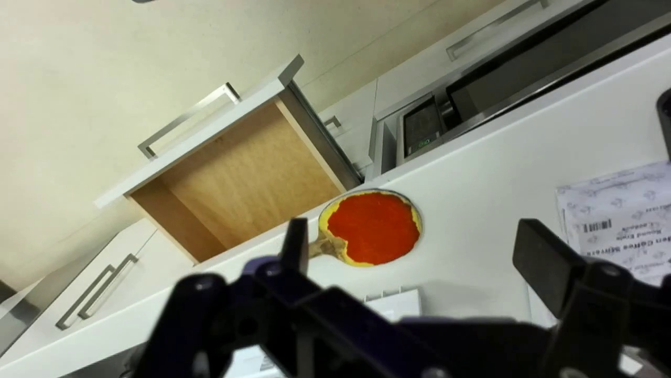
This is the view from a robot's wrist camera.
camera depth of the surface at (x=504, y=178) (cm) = 56.6
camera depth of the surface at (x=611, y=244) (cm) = 49.0
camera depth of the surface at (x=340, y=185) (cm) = 69.6
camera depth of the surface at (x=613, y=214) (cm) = 50.1
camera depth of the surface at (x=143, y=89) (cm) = 150.2
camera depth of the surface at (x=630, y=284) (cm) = 11.0
